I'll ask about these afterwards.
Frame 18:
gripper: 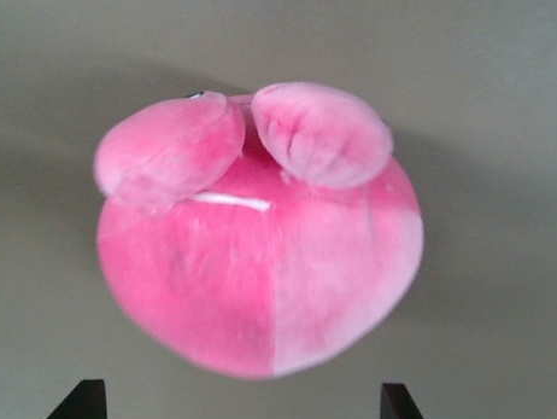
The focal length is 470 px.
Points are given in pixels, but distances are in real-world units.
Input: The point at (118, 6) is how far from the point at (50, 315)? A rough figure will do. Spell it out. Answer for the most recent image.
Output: Twenty-five centimetres
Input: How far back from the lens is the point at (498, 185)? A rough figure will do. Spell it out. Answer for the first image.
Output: Thirty-four centimetres
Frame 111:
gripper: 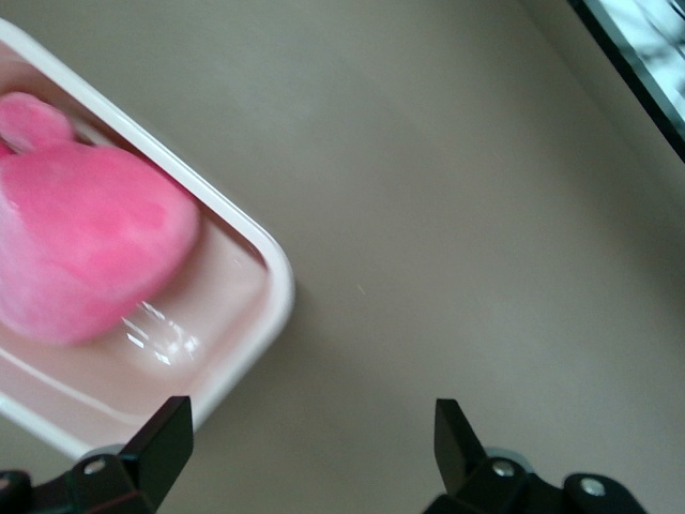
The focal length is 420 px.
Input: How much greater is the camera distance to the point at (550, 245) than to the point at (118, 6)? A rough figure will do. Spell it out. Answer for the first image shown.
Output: Six centimetres
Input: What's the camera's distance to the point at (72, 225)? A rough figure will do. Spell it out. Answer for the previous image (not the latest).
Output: Thirty-five centimetres
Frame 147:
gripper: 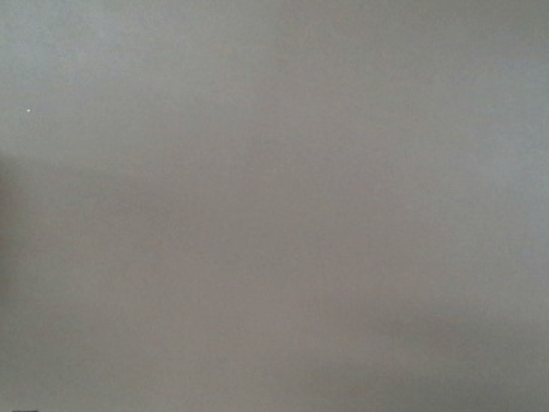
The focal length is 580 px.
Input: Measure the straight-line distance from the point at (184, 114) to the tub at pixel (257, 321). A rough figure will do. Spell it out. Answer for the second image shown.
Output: Twenty-five centimetres
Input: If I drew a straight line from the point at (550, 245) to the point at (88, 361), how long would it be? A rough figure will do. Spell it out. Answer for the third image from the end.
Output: Thirty-nine centimetres
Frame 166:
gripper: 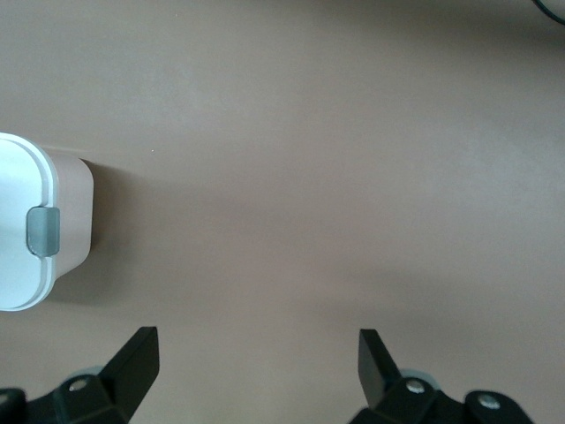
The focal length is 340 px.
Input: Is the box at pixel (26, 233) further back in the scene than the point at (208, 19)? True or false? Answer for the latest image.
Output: False
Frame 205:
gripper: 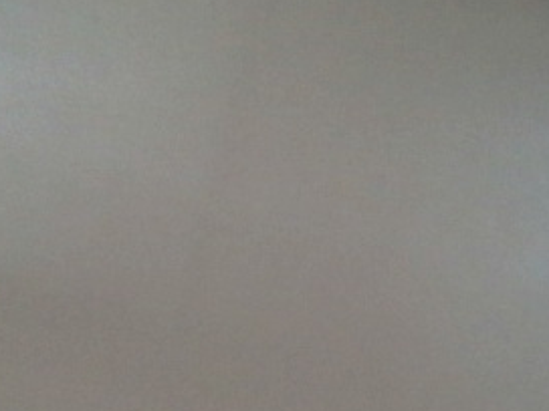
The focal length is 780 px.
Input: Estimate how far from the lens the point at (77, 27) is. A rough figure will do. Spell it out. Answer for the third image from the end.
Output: Fifty-seven centimetres
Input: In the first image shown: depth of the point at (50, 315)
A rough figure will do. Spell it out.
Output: Thirty-eight centimetres
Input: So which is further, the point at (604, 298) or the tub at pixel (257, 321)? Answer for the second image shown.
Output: The point at (604, 298)
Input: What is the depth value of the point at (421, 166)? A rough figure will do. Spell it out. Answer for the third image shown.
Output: Fifty-nine centimetres
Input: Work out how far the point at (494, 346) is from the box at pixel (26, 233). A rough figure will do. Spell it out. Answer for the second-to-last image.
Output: Seventy-seven centimetres
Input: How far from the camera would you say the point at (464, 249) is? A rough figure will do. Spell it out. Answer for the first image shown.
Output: Thirty-six centimetres
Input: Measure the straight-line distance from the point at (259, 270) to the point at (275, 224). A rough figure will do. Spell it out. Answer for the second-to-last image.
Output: Nine centimetres
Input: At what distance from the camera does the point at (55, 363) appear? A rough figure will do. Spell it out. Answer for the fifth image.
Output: Fifty-seven centimetres
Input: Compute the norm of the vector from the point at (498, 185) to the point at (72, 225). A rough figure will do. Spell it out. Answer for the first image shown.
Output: Thirty-two centimetres
